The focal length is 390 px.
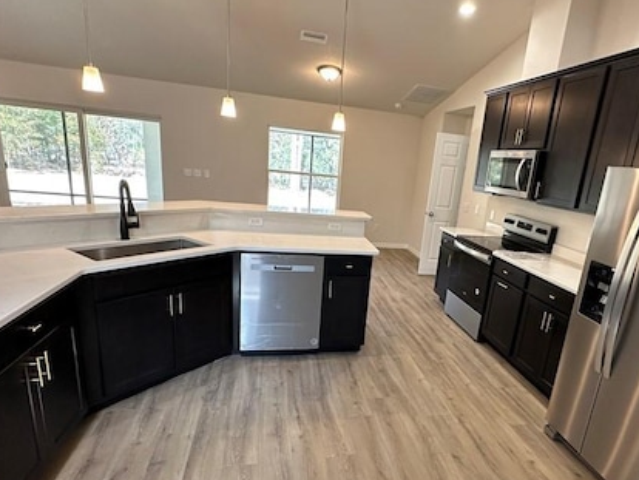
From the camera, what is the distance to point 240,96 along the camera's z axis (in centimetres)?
687

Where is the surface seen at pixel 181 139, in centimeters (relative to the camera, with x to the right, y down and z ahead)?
(-214, -158, 687)

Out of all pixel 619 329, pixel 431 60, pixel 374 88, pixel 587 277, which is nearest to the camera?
pixel 619 329

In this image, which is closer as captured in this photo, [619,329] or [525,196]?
[619,329]

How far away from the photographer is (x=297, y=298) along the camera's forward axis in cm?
309

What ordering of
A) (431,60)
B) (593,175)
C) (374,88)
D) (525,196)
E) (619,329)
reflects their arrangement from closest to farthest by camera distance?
(619,329) → (593,175) → (525,196) → (431,60) → (374,88)

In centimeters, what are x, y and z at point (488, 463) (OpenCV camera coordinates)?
(96, 127, 198)

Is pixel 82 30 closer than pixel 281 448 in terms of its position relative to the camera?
No

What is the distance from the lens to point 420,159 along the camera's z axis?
24.4ft

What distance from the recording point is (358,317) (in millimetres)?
3208

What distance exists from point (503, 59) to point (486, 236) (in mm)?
2324

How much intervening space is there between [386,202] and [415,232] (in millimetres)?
839

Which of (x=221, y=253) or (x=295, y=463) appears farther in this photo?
(x=221, y=253)

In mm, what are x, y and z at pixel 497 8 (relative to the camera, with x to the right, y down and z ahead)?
(1861, -2358, 3981)

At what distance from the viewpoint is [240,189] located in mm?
7192

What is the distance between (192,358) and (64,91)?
17.4 ft

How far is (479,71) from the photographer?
5325mm

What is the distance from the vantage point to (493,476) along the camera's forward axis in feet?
6.20

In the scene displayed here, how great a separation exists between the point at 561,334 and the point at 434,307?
82.5 inches

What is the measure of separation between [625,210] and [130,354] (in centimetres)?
294

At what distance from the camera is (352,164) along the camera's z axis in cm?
741

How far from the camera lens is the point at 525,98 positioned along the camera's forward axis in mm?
3564

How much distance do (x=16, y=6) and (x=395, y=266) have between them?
556cm
